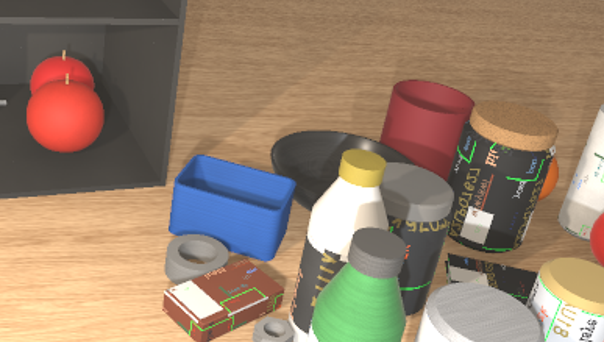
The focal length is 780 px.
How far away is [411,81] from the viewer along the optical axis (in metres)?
0.85

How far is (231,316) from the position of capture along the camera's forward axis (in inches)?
22.32

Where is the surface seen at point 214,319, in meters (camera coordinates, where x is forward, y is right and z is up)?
(0.554, -0.063, -0.106)

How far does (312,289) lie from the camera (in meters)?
0.55

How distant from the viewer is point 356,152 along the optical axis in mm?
534

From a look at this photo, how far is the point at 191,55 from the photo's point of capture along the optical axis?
1.06 meters

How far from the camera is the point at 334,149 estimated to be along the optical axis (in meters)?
0.82

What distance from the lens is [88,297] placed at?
0.58m

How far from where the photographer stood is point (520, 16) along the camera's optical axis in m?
1.56

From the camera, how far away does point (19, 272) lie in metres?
0.59

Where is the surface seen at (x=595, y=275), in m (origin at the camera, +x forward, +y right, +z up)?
(0.481, 0.174, -0.062)
